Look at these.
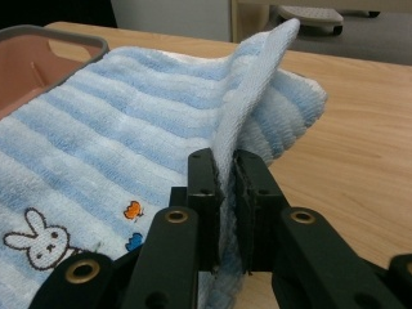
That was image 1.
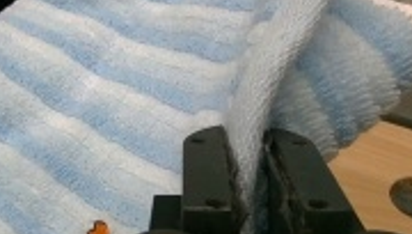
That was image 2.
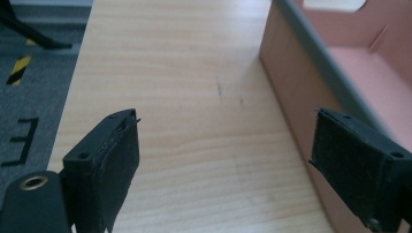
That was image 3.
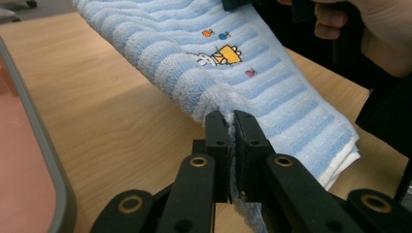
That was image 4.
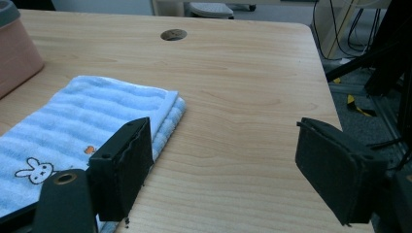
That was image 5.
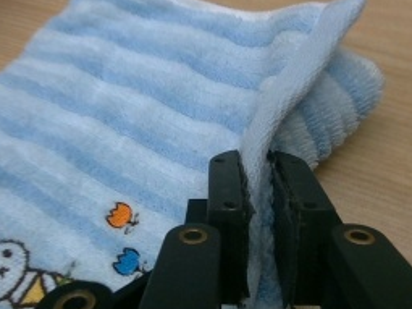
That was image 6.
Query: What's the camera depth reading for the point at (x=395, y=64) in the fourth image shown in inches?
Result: 7.2 in
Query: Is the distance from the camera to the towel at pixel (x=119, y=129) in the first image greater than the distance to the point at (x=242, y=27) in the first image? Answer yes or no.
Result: No
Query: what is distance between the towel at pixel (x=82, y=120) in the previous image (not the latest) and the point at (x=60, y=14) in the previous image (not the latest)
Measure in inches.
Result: 16.4 in
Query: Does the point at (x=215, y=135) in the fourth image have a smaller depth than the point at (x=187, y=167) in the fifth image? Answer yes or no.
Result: Yes
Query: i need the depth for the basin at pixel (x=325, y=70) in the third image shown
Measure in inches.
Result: 6.8 in
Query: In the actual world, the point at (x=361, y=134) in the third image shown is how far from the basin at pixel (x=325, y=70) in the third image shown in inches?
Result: 4.3 in
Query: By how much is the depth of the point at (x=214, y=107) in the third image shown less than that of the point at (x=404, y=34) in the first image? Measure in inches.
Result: 52.2 in
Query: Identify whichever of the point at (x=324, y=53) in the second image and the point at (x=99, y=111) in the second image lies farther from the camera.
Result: The point at (x=99, y=111) in the second image
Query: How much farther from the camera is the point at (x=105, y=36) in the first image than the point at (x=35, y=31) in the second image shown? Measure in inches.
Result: 13.9 in
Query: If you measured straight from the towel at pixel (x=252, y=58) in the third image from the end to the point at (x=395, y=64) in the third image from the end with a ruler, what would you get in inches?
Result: 4.9 in
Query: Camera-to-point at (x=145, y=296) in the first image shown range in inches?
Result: 1.8 in
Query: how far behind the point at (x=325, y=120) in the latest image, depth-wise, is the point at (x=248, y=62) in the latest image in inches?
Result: 1.4 in
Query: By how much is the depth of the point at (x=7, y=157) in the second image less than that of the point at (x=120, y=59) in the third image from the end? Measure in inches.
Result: 8.1 in
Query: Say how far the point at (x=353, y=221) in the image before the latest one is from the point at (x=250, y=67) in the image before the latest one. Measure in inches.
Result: 10.4 in
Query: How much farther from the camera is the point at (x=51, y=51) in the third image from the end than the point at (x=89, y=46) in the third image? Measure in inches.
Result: 2.1 in
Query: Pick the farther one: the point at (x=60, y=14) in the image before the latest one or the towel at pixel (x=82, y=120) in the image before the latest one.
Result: The point at (x=60, y=14) in the image before the latest one
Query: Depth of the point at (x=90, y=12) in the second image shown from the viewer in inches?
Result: 7.3 in
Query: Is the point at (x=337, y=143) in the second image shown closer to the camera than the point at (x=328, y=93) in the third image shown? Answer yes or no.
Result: Yes
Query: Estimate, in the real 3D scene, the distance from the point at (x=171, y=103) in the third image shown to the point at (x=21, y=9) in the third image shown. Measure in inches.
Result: 55.8 in
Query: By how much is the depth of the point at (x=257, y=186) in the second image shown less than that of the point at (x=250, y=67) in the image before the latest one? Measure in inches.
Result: 8.4 in
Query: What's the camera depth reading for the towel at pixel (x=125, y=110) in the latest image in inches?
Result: 5.3 in
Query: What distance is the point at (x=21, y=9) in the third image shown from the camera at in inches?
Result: 47.7 in
